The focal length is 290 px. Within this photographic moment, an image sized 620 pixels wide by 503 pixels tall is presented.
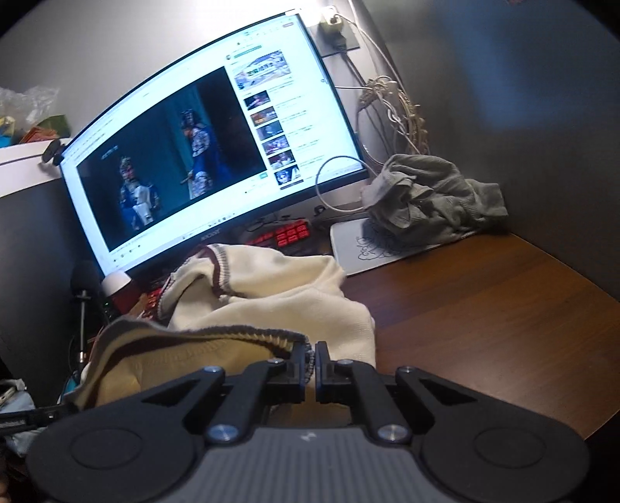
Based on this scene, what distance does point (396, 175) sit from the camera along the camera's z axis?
0.339m

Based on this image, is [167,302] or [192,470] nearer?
[192,470]

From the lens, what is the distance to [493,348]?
184 mm

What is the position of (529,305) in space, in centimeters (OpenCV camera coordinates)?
(19.2, 2.2, 19.9)

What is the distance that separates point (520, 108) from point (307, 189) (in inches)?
14.40

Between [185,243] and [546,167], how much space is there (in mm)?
582

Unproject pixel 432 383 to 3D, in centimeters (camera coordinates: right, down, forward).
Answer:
(3.8, 3.2, 8.0)

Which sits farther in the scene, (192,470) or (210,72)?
(210,72)

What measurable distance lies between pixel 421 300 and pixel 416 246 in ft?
0.389

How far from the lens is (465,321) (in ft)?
0.727

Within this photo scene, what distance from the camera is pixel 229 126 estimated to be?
441 mm

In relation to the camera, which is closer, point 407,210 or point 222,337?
point 222,337

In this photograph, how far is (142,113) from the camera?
418mm

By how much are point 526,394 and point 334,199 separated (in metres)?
0.549

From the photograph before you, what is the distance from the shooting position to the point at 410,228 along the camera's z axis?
1.144 ft

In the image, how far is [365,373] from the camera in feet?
0.293

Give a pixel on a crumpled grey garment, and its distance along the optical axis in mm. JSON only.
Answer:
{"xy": [434, 194], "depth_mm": 352}

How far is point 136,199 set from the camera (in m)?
0.487
